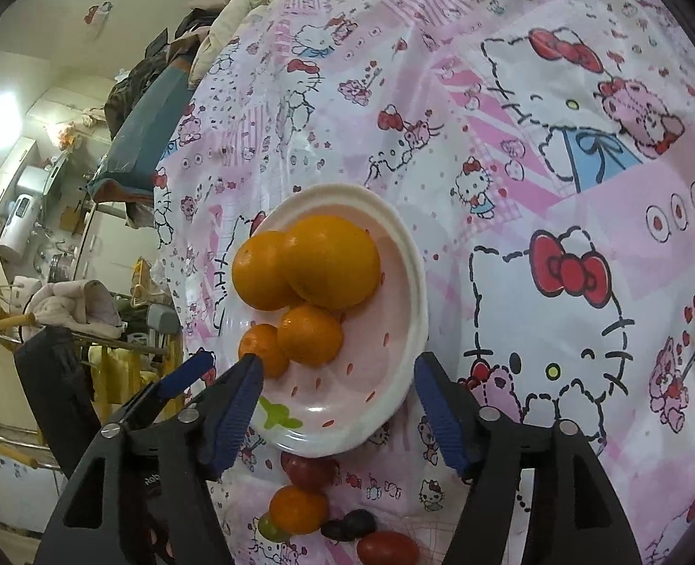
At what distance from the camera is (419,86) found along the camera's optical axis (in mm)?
193

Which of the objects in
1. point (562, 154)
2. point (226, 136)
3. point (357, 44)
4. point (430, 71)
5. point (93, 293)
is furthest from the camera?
point (93, 293)

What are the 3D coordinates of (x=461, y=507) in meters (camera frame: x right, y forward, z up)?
(0.063, 0.112, -0.121)

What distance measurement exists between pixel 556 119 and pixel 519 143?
0.033 m

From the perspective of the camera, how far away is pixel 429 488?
127 millimetres

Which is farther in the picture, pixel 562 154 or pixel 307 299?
pixel 307 299

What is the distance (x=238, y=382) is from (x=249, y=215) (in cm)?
24.6

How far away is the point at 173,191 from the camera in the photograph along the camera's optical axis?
1.270ft

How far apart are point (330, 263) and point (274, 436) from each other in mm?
135

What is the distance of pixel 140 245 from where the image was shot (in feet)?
6.929

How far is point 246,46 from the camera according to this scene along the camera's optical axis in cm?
41.3

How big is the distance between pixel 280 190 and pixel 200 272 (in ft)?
0.466

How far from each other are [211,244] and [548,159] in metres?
0.342

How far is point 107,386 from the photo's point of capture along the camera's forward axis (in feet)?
3.840

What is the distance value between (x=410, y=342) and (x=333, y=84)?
0.887ft

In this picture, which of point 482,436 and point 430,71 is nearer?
point 482,436

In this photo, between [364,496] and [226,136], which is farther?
[226,136]

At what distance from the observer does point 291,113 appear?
261 mm

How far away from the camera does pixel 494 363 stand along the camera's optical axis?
121 mm

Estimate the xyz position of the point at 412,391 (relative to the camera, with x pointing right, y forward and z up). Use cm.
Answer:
(3.8, 15.7, -6.3)

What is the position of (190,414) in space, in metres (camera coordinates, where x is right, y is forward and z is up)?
(-0.048, 0.072, -0.040)

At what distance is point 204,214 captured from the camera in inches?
13.84

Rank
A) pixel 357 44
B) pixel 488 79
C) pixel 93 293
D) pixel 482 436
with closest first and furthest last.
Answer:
pixel 482 436 → pixel 488 79 → pixel 357 44 → pixel 93 293
